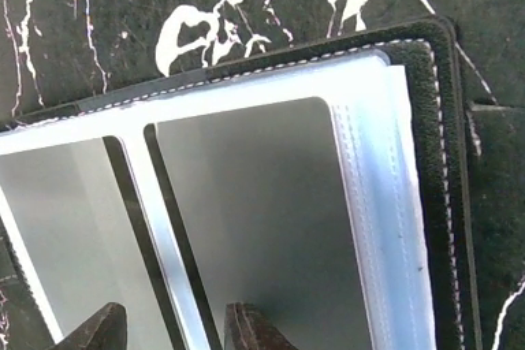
1. sideways move needed to align with the card holder at (127, 209)?
Left 14 mm
2. Tell me how much farther the gripper must advance to line up with the card holder at (127, 209).
A) 28 mm B) 16 mm
A)
